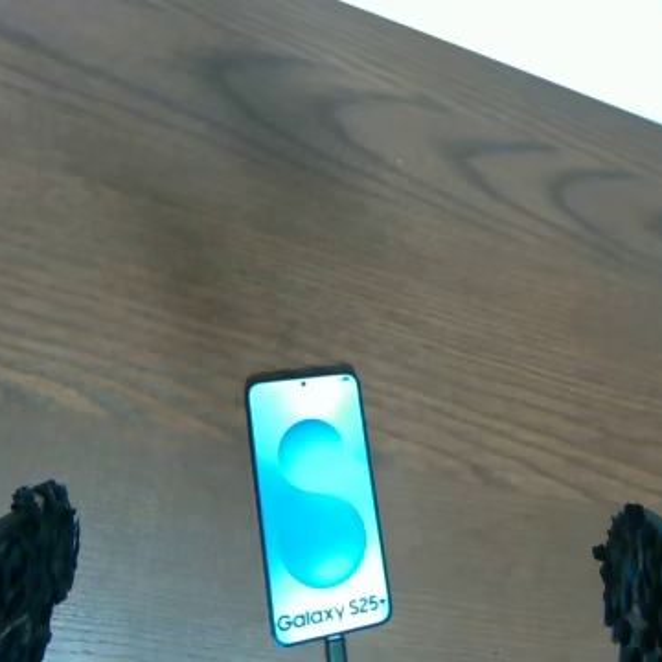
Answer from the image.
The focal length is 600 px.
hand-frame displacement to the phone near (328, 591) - left 0.006 m, then down 0.226 m, then forward 0.182 m
